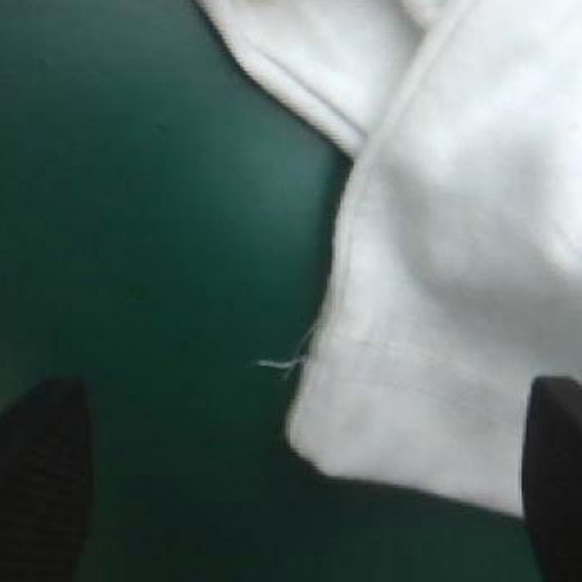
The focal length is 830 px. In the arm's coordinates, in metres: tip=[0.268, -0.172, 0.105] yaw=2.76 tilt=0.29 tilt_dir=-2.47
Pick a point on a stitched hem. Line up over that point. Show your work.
Stitched hem: pixel (423, 361)
Where the gripper would land: (291, 375)
Offset right in the image ≈ 0.024 m
Offset up in the image ≈ 0.001 m
Image right, in the arm's axes = (cos(yaw), sin(yaw)) = (cos(2.76), sin(2.76)) = (-0.928, 0.372)
Image up, in the arm's axes = (-sin(yaw), cos(yaw)) = (-0.372, -0.928)
Move = offset right × image right + offset up × image up = 0.024 × (-0.928, 0.372) + 0.001 × (-0.372, -0.928) = (-0.023, 0.008) m
Goal = tip + move = (0.268, -0.172) + (-0.023, 0.008) = (0.245, -0.164) m
Distance to move = √((-0.023)² + 0.008²) = 0.024 m
Lined up before moving (within 0.02 m)? 0.024 ≥ 0.02, so no
